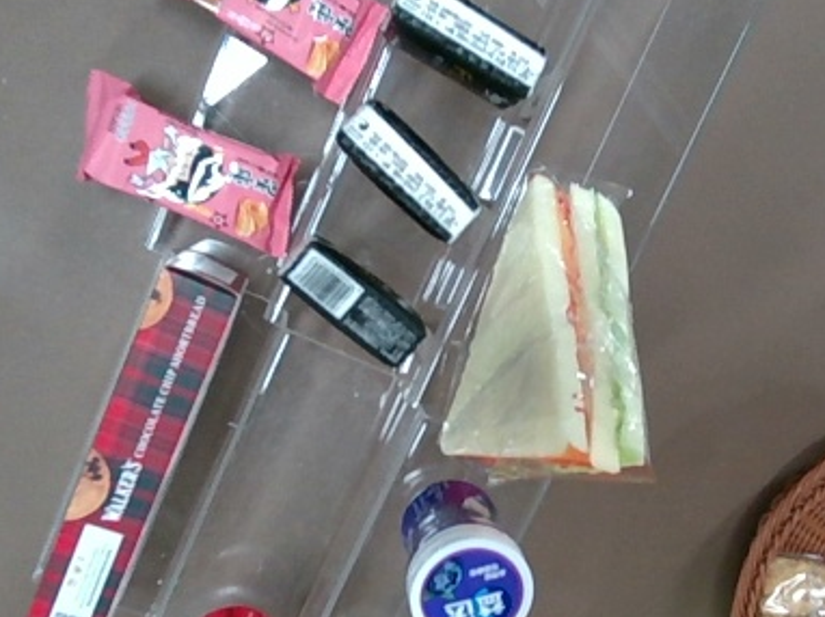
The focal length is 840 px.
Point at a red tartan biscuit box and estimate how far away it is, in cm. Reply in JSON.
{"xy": [184, 328], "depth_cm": 42.7}
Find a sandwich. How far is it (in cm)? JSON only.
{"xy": [549, 391], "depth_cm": 33.4}
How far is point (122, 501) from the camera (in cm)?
44.5
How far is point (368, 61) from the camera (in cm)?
47.0
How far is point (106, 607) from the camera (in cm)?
45.9
